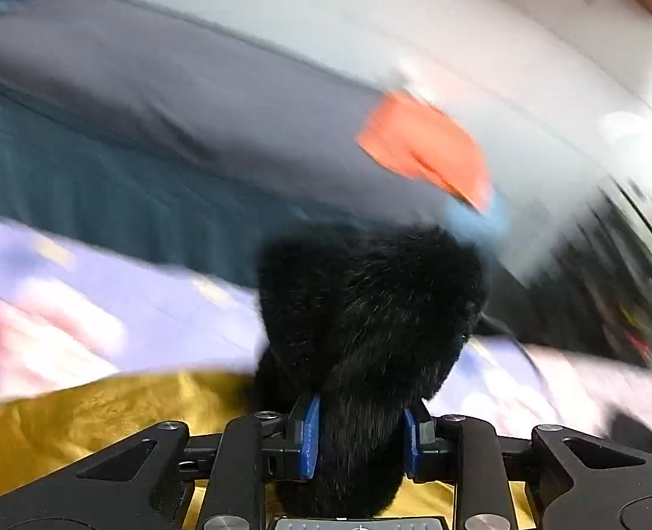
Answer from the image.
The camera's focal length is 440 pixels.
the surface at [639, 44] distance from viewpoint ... 108 centimetres
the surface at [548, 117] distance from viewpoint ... 131 centimetres
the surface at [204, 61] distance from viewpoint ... 106 centimetres
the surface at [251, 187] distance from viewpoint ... 85 centimetres
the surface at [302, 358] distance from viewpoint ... 13 centimetres
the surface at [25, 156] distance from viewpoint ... 88 centimetres
